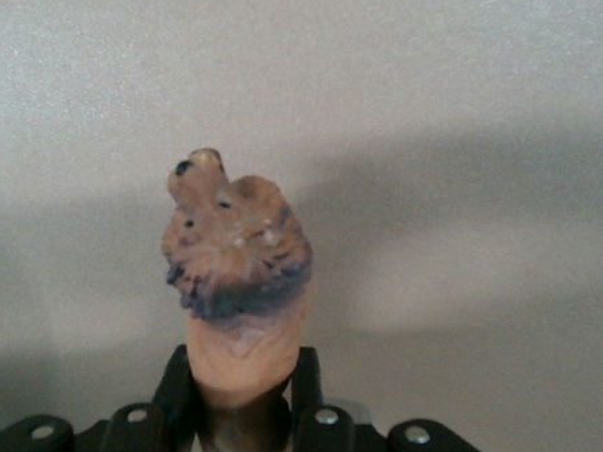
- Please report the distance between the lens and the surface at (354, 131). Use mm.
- 168 millimeters
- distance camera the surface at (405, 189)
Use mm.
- 171 millimeters
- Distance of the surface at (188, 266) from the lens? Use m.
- 0.108 meters
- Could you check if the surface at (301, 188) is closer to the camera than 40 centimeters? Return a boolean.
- true
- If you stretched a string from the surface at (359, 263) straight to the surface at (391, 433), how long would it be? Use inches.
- 2.7 inches
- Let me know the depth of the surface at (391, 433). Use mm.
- 117 millimeters
